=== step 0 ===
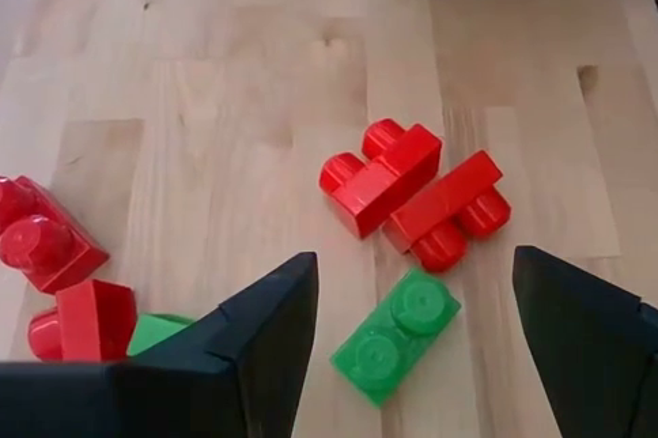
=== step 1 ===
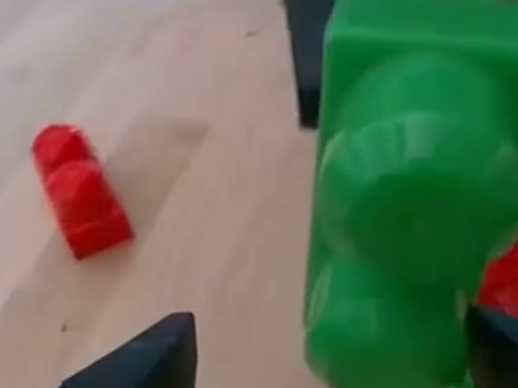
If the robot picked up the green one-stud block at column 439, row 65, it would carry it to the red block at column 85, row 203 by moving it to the left in the frame.
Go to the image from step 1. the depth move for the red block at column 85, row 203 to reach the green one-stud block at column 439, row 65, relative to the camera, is closer
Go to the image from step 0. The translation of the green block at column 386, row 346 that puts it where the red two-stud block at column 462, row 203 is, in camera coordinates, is 4 cm to the right, 6 cm up and 3 cm forward.
